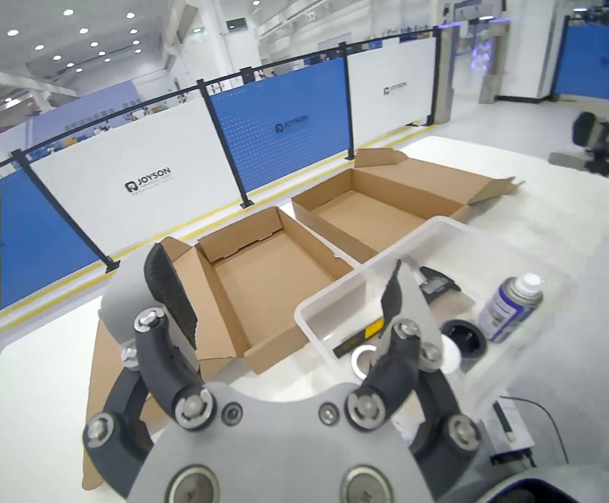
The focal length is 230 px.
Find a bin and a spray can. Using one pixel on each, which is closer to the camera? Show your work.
Bin: at (442, 228), depth ≈ 37.4 cm
Spray can: at (512, 304), depth ≈ 24.9 cm
Comparison: 24.9 < 37.4
Closer: spray can
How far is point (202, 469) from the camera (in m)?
0.048
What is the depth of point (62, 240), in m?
1.884
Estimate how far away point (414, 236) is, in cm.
35.6
